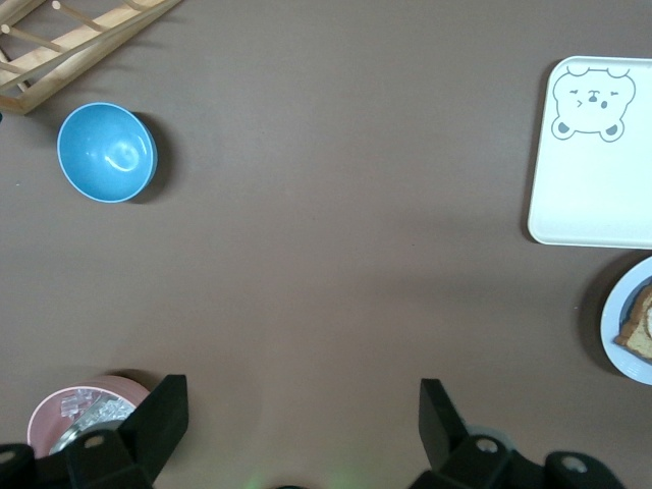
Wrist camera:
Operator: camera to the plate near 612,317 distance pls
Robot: about 59.7 cm
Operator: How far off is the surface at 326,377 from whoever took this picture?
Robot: about 65.2 cm
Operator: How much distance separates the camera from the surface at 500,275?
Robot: about 61.5 cm
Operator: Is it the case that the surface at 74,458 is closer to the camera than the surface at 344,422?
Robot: yes
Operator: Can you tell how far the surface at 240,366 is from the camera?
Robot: about 65.2 cm
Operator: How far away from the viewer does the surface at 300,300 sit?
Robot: about 62.8 cm
